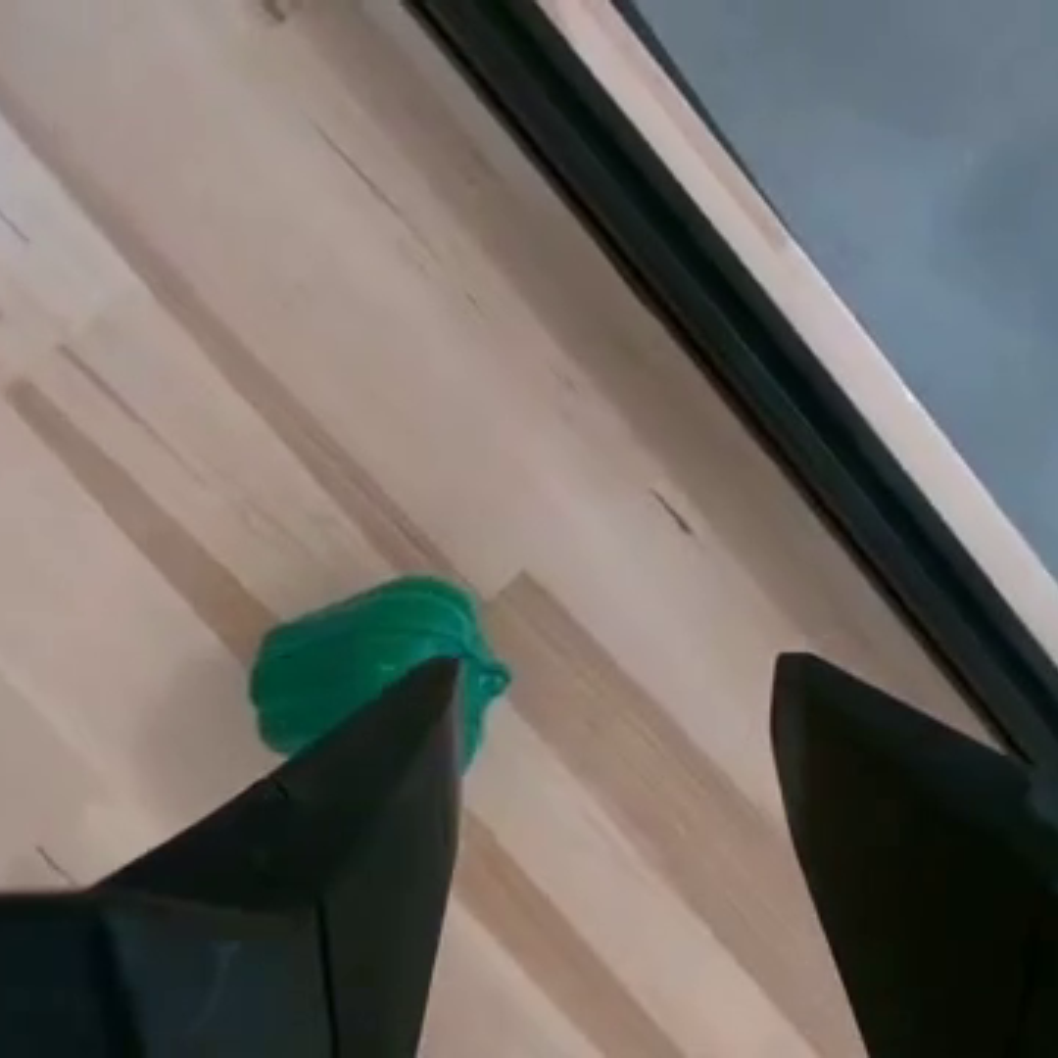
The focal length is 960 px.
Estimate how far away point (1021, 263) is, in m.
1.23
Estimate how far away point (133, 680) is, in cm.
23.5
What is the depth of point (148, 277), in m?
0.23
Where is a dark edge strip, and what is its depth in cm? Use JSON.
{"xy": [506, 48], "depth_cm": 23.9}
